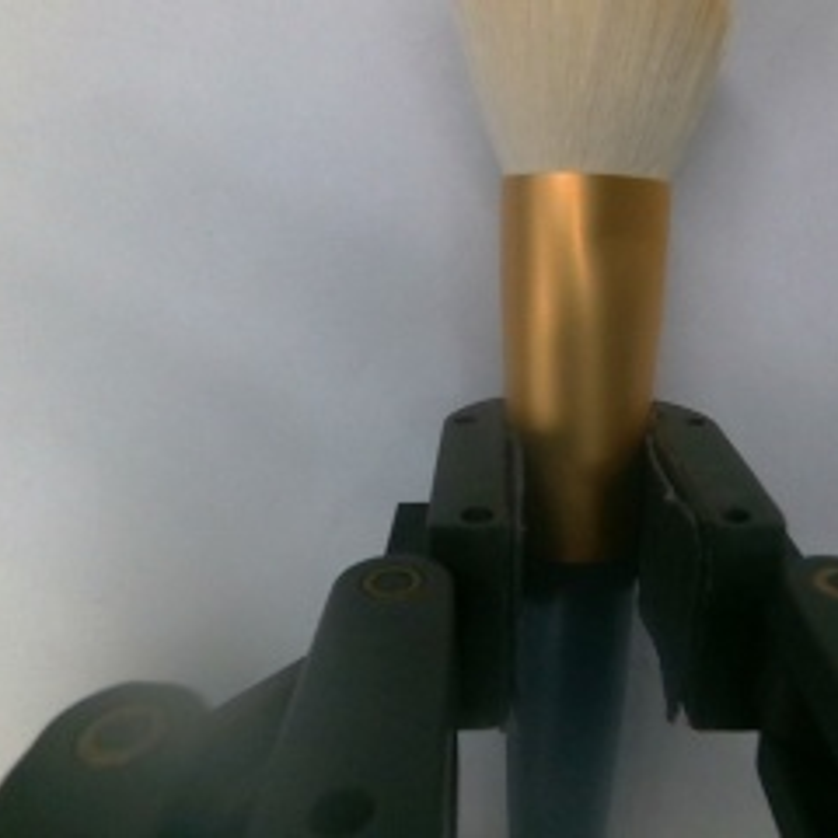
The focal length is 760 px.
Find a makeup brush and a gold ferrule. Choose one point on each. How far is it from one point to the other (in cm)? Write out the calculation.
Makeup brush: at (591, 68), depth ≈ 7.4 cm
Gold ferrule: at (584, 221), depth ≈ 7.7 cm
Gap across the image ≈ 1.4 cm
Depth gap = 7.7 − 7.4 = 0.3 cm
Total distance = √(gap across the image² + depth gap²) = √(1.4² + 0.3²) = 1.4 cm
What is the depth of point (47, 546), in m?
0.122
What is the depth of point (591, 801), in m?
0.100
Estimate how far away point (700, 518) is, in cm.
7.3
